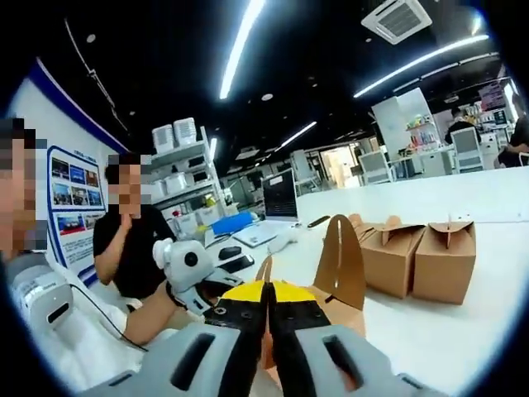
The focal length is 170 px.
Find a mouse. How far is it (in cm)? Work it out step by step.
Position in the image: (226, 252)
Opposite edges: (218, 256), (240, 247)
Span in the image = √((240 - 218)² + (256 - 247)²) = 24 px
True span ≈ 9.4 cm
Depth = focal length × true span / span in the image = 170 × 9.4 / 24 = 66.6 cm
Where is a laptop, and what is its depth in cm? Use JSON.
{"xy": [278, 186], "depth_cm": 91.2}
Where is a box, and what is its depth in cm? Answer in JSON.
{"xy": [388, 250], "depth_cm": 19.6}
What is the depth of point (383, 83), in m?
2.92
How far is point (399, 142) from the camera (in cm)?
358.4
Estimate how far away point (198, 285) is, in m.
0.23
